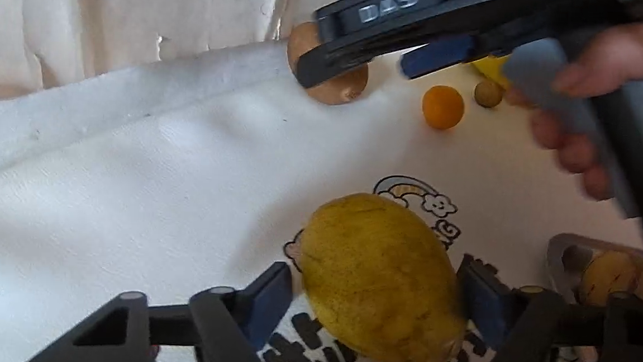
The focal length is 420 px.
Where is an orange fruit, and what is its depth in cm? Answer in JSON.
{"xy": [442, 102], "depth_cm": 31.1}
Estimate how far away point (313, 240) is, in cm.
13.7
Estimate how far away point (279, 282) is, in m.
0.125
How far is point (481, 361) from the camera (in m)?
0.169
